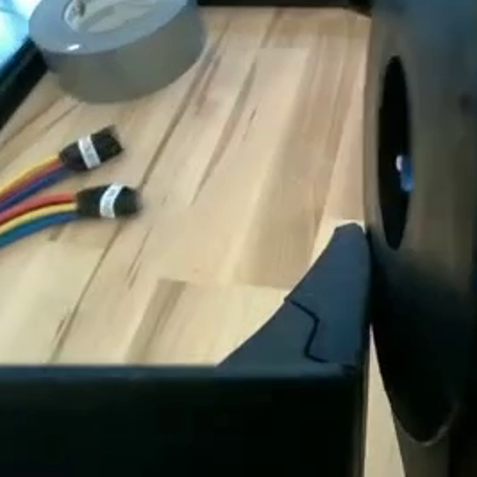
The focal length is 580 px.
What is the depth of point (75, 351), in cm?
32.1
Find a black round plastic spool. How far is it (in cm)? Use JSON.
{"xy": [433, 50], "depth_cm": 6.8}
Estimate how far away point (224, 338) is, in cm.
31.4
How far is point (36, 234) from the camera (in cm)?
38.2
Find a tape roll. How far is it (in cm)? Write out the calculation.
Pixel: (115, 22)
Edge pixels: (43, 56), (196, 6)
Apparent size = sqrt((196 - 43)^2 + (56 - 6)^2) = 161 px
Physical size ≈ 12.5 cm
Depth = focal length * physical size / apparent size = 580 * 12.5 / 161 = 45.0 cm
